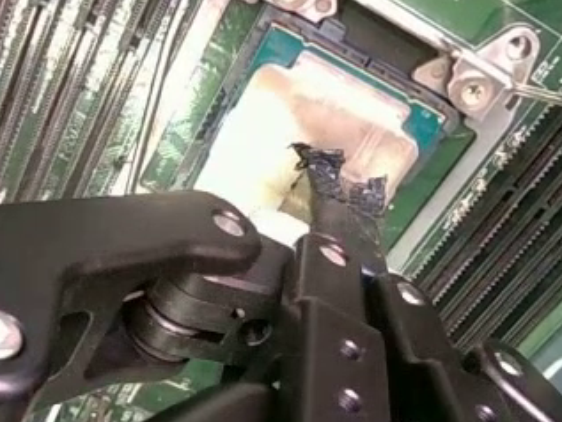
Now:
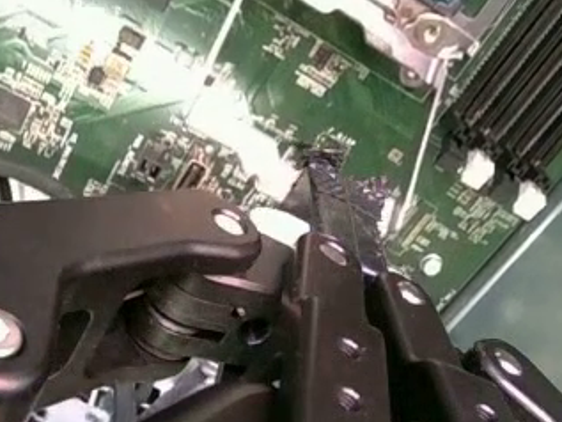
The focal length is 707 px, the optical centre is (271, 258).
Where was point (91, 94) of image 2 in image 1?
out of view
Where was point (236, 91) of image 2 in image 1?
hidden
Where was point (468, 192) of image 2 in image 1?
out of view
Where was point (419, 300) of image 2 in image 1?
on the gripper
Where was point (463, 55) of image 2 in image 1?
hidden
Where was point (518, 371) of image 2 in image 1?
on the gripper
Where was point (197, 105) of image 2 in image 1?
hidden
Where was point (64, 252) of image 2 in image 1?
on the gripper
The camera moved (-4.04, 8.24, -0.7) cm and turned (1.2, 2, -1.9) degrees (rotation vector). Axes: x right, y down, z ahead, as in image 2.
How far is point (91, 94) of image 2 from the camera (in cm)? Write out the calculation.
Match in image 1: out of view, so can't triangulate
Depth by eye ≈ 21.4 cm
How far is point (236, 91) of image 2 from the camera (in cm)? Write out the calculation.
Match in image 1: hidden, so can't triangulate
Depth by eye ≈ 21.3 cm
